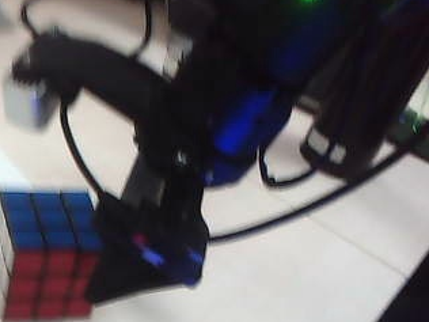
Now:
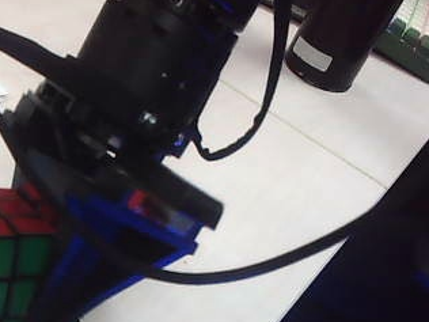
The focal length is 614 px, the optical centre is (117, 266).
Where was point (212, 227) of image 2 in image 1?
moved
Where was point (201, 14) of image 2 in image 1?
moved
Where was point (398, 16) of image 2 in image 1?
[410, 106]
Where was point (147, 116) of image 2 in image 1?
moved
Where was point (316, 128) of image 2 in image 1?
[334, 217]
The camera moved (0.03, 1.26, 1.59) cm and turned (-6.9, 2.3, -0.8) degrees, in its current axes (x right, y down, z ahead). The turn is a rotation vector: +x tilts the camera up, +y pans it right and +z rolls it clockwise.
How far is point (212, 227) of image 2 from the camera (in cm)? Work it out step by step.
Same point in image 1: it moved, so can't triangulate
Depth by eye ≈ 23.1 cm
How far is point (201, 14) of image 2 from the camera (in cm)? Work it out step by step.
Same point in image 1: it moved, so can't triangulate
Depth by eye ≈ 23.8 cm
